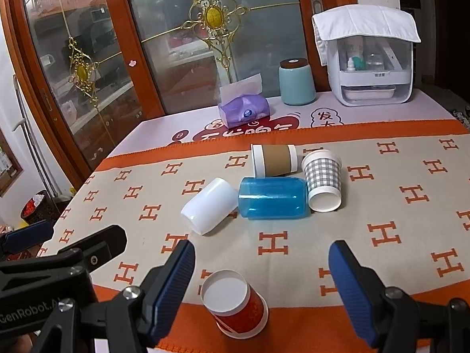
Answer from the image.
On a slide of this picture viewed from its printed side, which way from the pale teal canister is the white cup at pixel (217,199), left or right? Left
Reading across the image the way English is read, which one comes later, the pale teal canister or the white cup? The pale teal canister
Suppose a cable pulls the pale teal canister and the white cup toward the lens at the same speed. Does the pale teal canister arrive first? No
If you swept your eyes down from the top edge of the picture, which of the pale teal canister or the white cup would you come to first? The pale teal canister
